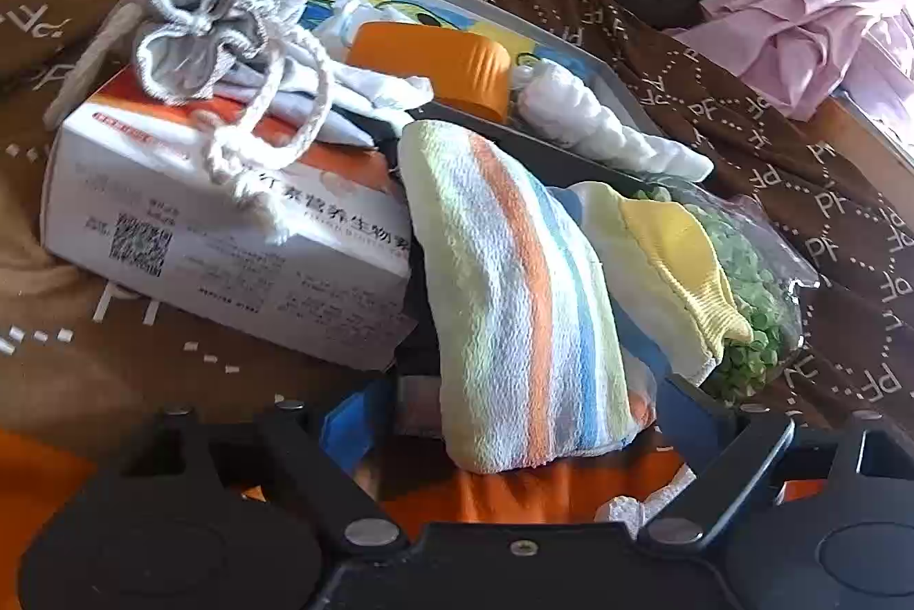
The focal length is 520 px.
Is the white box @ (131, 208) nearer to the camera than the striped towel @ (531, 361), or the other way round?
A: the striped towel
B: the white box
B
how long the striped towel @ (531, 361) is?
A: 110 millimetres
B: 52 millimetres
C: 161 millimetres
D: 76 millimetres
A
